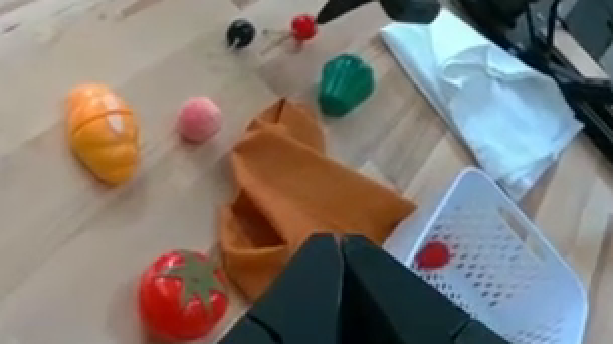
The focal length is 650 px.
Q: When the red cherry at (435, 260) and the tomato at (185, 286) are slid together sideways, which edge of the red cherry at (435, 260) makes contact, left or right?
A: left
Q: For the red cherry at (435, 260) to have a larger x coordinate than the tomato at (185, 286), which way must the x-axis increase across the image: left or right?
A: right
